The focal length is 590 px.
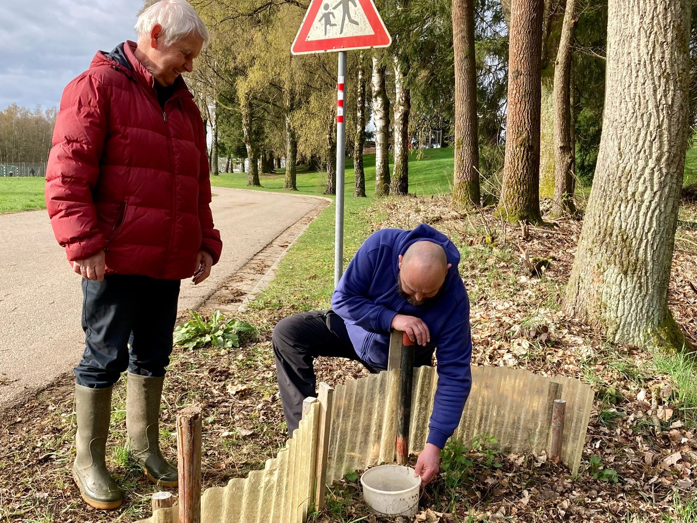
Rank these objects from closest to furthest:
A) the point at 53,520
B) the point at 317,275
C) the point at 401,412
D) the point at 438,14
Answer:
the point at 53,520, the point at 401,412, the point at 317,275, the point at 438,14

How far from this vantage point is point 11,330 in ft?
15.7

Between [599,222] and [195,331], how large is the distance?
320cm

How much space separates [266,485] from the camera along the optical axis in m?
1.97

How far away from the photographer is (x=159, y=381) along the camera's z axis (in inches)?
111

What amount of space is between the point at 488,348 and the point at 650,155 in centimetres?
180

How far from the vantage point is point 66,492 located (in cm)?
257

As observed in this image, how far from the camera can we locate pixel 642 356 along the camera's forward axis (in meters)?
4.19

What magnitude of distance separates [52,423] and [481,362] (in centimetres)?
277

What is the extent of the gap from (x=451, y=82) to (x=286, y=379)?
14610mm

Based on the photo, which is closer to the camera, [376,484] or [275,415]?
[376,484]

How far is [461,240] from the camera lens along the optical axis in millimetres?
7758

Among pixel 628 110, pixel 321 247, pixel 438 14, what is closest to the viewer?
pixel 628 110

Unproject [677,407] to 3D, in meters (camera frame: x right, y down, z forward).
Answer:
(2.02, 0.90, 3.61)

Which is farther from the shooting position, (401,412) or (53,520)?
(401,412)

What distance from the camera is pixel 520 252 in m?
6.71

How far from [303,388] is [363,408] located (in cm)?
44

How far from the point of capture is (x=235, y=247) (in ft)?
32.7

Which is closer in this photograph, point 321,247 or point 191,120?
point 191,120

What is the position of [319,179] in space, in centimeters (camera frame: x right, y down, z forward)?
(-189, -534, 3832)

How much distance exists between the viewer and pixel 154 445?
281 cm

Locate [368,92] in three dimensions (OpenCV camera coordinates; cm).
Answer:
(86, -708, 2473)

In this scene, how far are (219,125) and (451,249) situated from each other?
4237 cm
